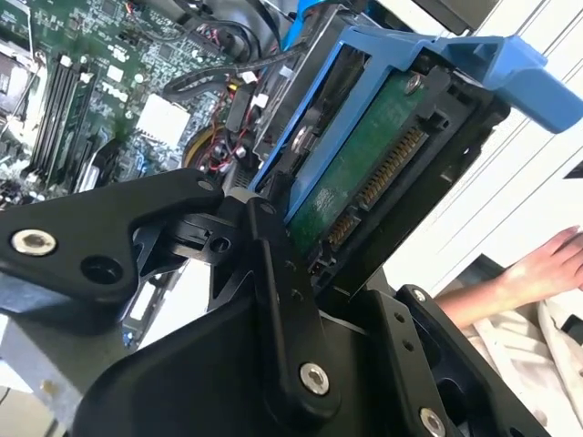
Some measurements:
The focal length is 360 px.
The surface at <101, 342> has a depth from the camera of 6.7 cm.
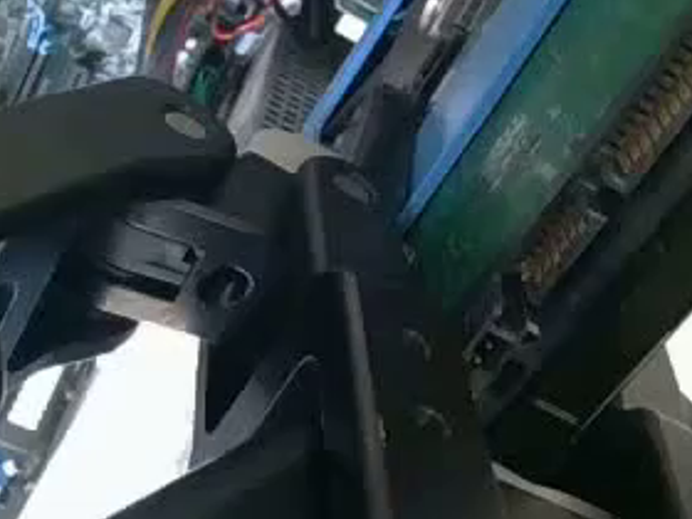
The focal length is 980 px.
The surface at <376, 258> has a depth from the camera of 10.4 cm.
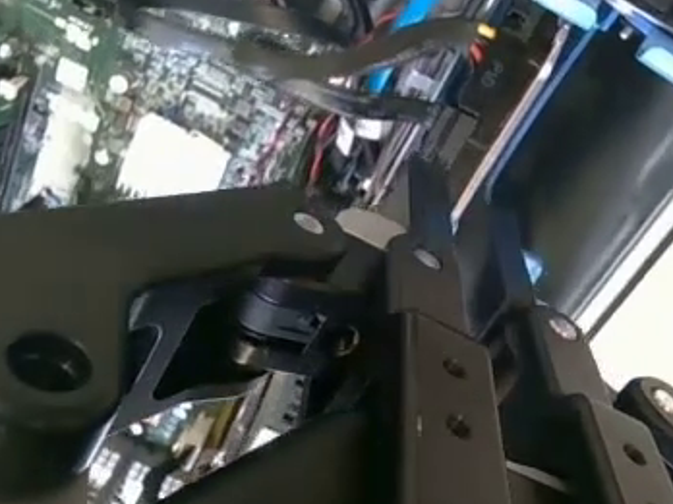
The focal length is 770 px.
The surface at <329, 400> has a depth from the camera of 11.1 cm.
